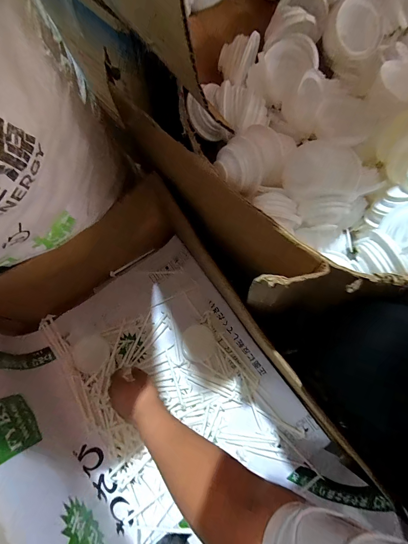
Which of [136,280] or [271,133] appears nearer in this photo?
[271,133]

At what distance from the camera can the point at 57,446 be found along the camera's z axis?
508 millimetres

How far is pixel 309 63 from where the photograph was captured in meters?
0.360

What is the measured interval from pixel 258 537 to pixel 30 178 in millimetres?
357

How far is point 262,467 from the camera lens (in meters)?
0.545

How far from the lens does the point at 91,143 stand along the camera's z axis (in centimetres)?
33.1

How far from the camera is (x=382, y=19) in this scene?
358 mm

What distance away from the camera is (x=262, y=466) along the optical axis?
546 millimetres

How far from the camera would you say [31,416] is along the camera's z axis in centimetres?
45.7

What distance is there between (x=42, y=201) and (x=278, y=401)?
0.561 metres

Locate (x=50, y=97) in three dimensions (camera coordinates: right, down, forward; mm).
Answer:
(-127, -144, 221)

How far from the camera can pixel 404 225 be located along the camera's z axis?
0.306 meters

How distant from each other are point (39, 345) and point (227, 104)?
618 millimetres

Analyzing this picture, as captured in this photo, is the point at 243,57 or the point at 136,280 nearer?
the point at 243,57

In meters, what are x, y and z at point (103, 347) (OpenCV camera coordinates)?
(-0.231, 0.174, 0.610)

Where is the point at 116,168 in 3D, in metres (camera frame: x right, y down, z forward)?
(-0.143, -0.168, 0.435)

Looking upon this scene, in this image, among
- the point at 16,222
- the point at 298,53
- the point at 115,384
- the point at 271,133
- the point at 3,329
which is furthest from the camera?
the point at 3,329

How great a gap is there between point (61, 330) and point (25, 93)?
55.0 centimetres

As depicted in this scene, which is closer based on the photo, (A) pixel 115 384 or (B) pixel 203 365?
(A) pixel 115 384

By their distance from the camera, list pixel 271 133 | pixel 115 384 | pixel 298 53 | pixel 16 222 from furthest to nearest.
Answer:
pixel 115 384, pixel 298 53, pixel 271 133, pixel 16 222

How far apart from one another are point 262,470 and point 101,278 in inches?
21.61

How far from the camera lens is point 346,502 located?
472 mm

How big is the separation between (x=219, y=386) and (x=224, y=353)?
0.070m
